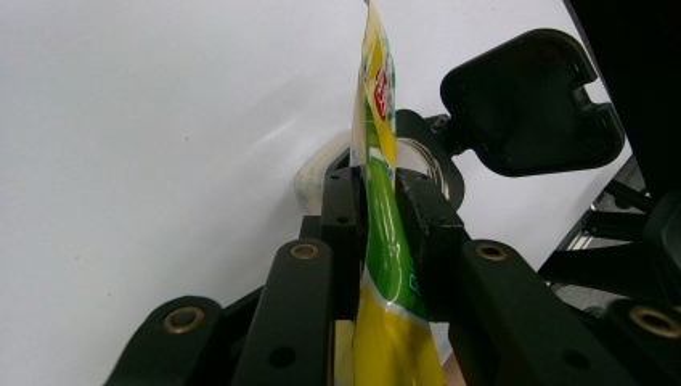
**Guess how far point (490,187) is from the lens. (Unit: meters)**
~0.332 meters

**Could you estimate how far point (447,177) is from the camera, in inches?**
~8.3 inches

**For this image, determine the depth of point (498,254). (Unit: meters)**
~0.075 meters

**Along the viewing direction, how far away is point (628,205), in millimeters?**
~1282 millimeters

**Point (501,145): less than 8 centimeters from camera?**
no

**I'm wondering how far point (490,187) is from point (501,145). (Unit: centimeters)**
~15.0 centimeters

